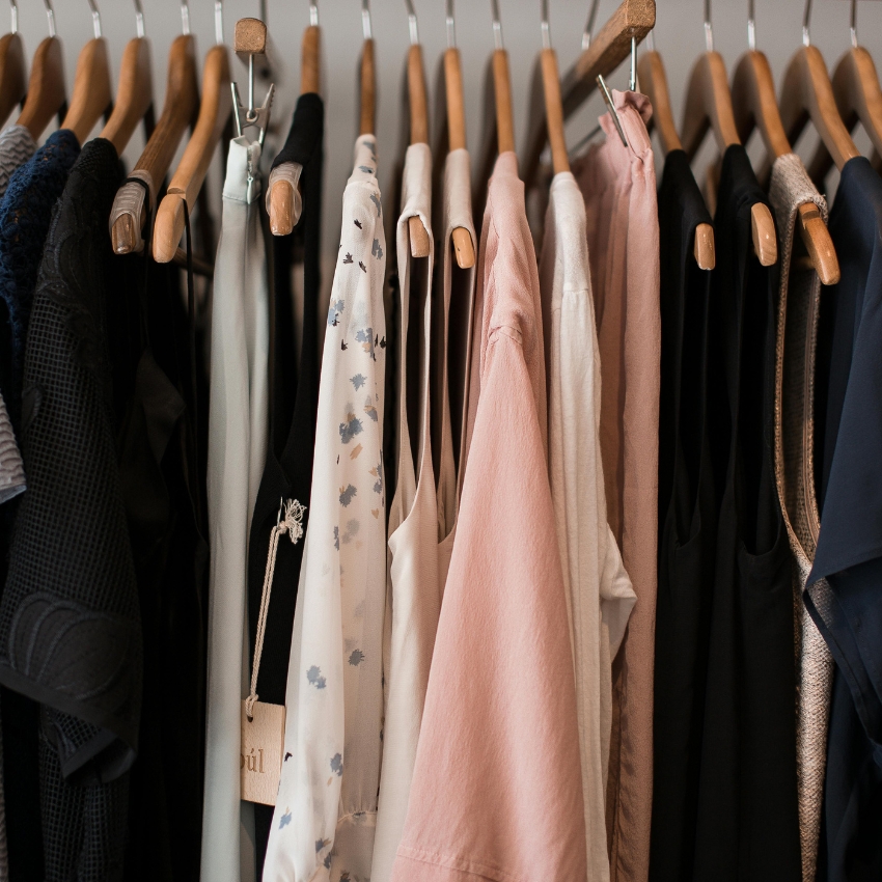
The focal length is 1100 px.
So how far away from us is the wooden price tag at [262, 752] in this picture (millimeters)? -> 679 millimeters
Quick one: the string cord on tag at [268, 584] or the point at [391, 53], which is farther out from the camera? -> the point at [391, 53]
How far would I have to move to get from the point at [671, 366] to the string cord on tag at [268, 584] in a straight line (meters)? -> 0.299 meters
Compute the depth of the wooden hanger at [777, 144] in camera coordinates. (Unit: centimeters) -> 76.1 centimeters
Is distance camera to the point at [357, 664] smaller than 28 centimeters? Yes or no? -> no
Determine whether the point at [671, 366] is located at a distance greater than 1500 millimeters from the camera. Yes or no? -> no
